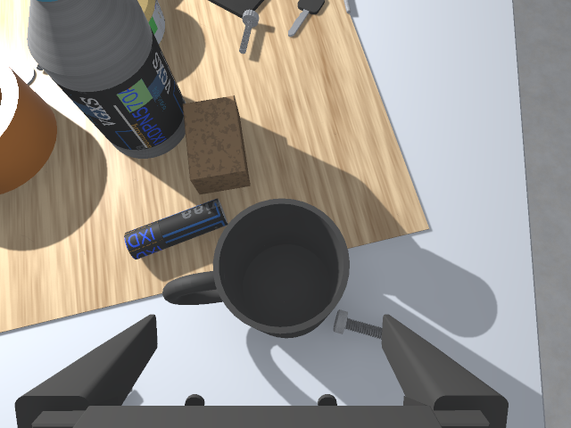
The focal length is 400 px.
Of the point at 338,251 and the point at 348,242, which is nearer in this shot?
the point at 338,251

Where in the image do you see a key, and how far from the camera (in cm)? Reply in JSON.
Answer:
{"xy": [307, 9], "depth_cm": 35.8}

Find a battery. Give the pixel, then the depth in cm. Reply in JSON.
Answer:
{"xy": [175, 229], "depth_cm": 27.8}

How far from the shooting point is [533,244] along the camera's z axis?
1.164 meters

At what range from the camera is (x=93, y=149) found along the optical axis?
1.062 ft

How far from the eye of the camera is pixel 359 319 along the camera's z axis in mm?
275

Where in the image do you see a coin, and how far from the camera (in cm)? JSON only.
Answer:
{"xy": [25, 72], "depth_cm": 34.8}

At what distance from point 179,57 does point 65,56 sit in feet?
0.479

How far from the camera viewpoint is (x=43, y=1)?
198 millimetres

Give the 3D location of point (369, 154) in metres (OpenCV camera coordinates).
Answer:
(0.066, -0.047, 0.313)

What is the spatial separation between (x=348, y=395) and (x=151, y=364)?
13.4 centimetres

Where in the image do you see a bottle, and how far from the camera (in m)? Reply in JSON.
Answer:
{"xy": [110, 70], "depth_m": 0.226}

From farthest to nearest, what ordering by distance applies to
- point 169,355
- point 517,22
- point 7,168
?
1. point 517,22
2. point 7,168
3. point 169,355

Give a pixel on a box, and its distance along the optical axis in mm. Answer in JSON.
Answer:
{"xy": [215, 145], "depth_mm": 287}

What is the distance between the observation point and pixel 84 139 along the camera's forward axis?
327mm

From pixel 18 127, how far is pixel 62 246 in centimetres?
9.1

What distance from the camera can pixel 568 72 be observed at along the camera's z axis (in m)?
1.347

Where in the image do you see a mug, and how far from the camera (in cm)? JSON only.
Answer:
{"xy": [273, 269], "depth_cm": 28.3}

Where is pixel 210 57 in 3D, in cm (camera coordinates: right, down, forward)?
(-6.6, -13.7, 34.9)

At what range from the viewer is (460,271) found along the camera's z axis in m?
0.284

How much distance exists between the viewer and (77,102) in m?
0.254

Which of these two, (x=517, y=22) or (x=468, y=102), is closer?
(x=468, y=102)

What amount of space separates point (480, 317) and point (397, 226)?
8.3cm
